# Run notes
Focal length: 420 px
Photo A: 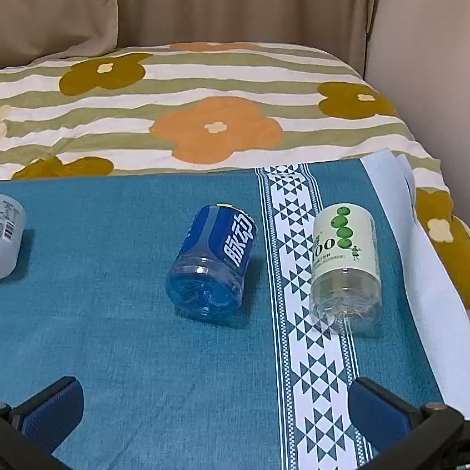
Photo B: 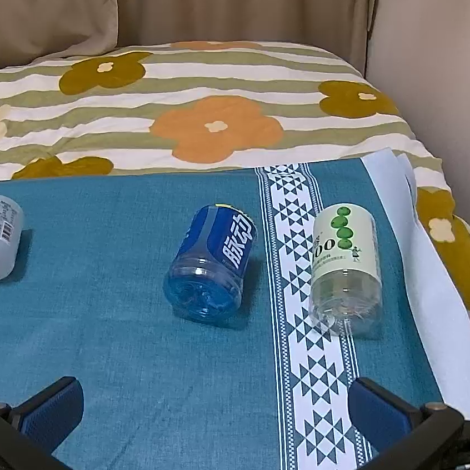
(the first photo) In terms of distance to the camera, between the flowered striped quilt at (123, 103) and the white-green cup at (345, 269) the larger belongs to the flowered striped quilt.
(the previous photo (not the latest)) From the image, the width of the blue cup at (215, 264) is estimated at 5.8 centimeters.
